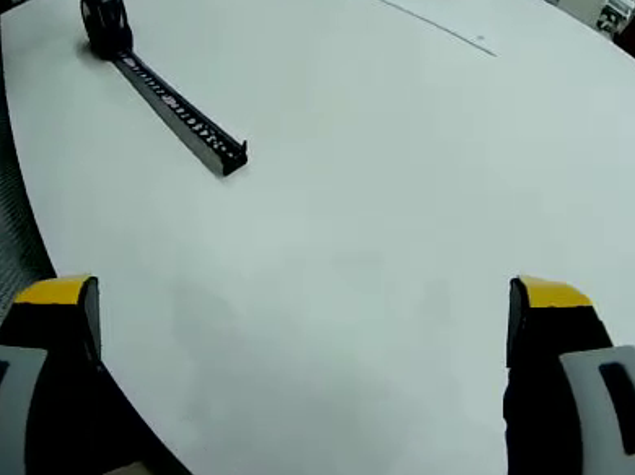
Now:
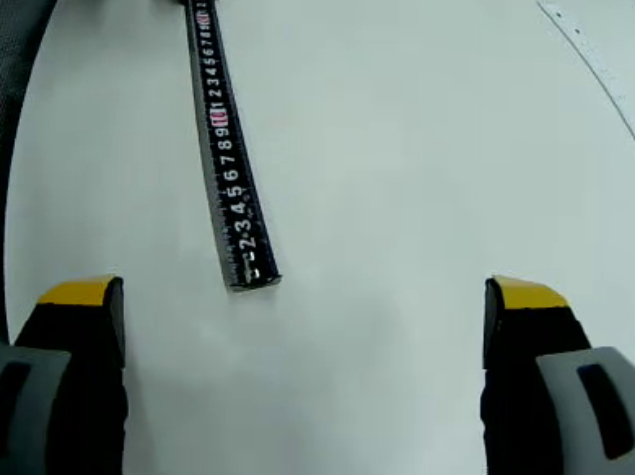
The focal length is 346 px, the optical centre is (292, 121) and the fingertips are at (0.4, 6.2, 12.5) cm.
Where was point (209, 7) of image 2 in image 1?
[130, 55]
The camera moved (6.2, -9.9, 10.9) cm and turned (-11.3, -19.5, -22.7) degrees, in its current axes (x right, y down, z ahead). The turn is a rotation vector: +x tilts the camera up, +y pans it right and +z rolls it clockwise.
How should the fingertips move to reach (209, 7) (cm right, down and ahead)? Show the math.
Match in image 1: (130, 55)
Lens distortion: too large to triangulate
Depth by eye ≈ 26.5 cm
Right of the camera ≈ -6.8 cm
Down from the camera ≈ -9.3 cm
Offset = (right, down, depth) − fingertips = (-6.8, -9.3, 26.5) − (0.4, 6.2, 12.5) = (-7.2, -15.5, 14.0) cm
Between the fingers? no
